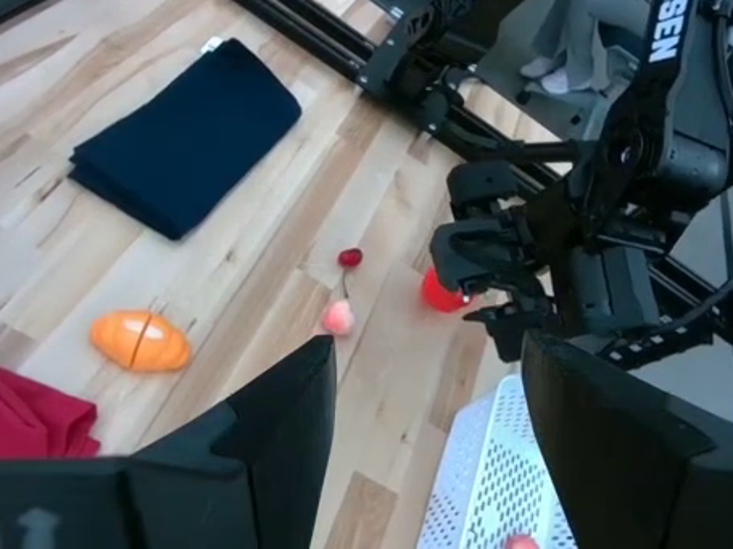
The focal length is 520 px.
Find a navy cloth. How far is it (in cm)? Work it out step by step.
Position in the image: (171, 156)
Edges: (150, 101), (230, 189)
Apparent size = √((230 − 150)² + (189 − 101)²) = 119 px
Physical size ≈ 12.0 cm
Depth = focal length × physical size ÷ apparent size = 520 × 12.0 ÷ 119 = 52.4 cm
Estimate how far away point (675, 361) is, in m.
2.18
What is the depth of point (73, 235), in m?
0.43
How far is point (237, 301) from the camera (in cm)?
47.5
